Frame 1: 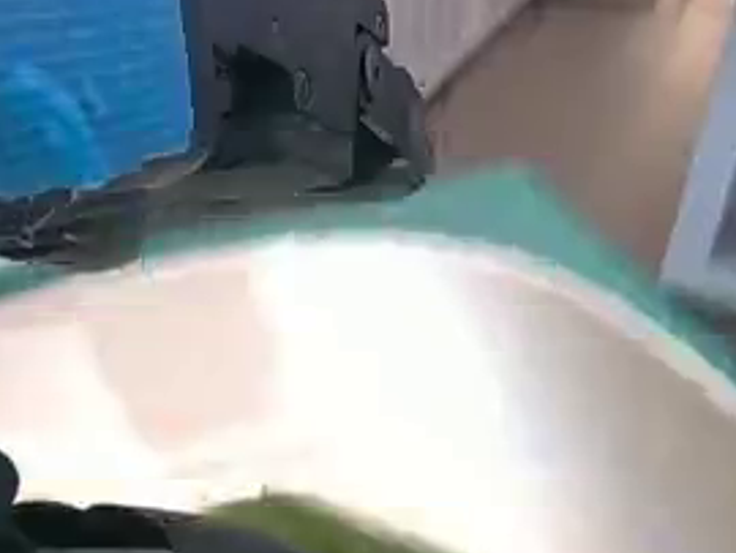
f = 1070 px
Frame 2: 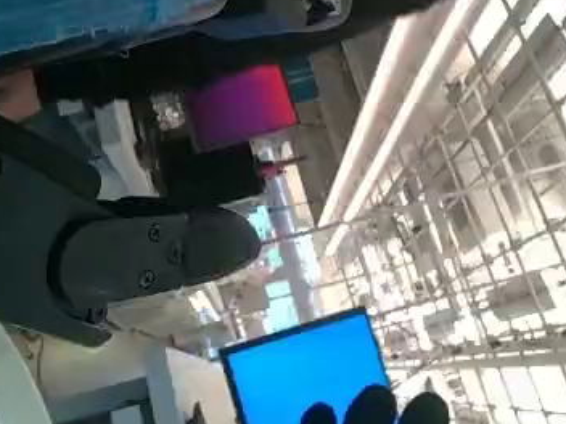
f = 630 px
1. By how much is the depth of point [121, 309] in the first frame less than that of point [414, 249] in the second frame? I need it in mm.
5867 mm
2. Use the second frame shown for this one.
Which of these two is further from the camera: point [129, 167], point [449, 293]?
point [449, 293]
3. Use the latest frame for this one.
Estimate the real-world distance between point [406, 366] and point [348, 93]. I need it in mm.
2588 mm
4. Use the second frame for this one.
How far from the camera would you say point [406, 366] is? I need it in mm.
6085 mm
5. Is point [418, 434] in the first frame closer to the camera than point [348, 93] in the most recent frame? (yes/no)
yes
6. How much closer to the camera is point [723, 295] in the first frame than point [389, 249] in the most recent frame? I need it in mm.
4654 mm
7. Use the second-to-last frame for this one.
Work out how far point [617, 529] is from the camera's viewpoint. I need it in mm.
293 mm
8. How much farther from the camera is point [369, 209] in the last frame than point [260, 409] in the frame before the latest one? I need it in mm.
5830 mm
